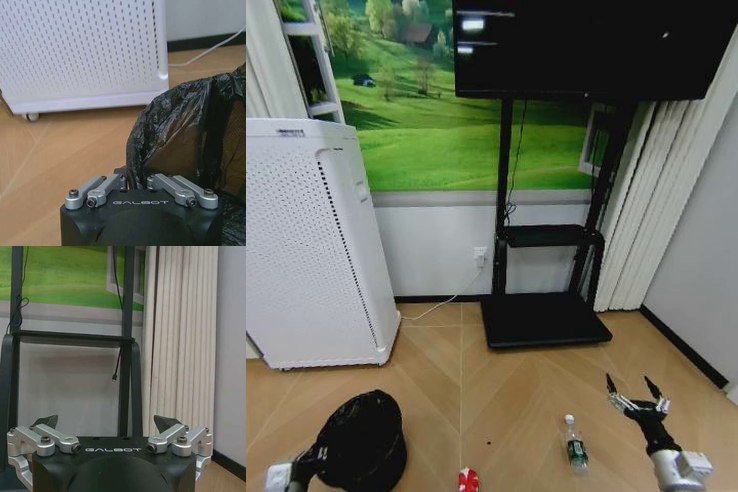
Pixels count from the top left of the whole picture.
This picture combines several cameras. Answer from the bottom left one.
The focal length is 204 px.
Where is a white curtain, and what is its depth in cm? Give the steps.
Position in the image: (182, 340)
Edges: (143, 340), (215, 341)
Size in pixels = √((215 - 143)² + (341 - 340)²) = 72 px
Physical size ≈ 37.2 cm
Depth = focal length · physical size / size in pixels = 204 · 37.2 / 72 = 105.4 cm
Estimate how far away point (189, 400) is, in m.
1.02
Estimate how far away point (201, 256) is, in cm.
100.7
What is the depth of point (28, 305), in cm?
104.3
